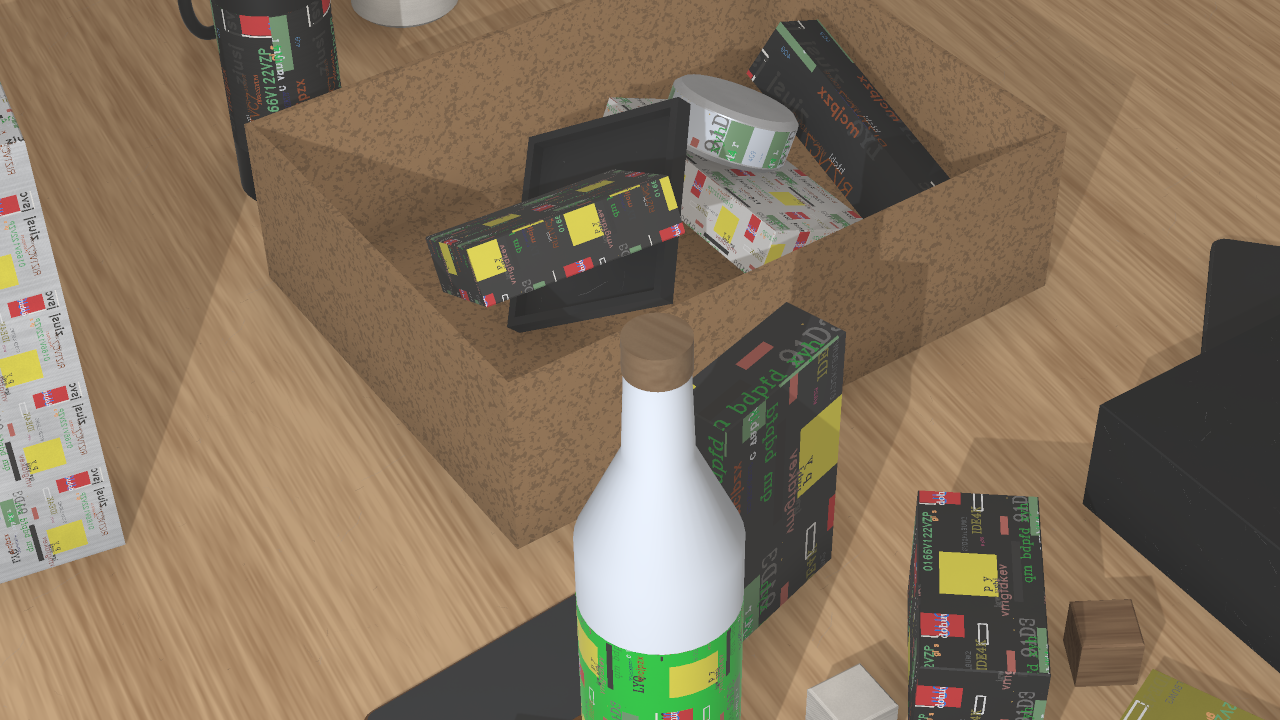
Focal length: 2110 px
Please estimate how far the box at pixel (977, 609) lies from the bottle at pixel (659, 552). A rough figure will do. About 217 mm.
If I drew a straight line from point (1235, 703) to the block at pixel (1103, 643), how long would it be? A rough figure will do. Straight line: 78 mm.
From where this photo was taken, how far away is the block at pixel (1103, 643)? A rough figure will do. About 1080 mm.
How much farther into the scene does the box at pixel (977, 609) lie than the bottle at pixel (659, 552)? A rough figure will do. 143 mm, approximately.
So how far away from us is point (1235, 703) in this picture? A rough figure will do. Close to 1091 mm.
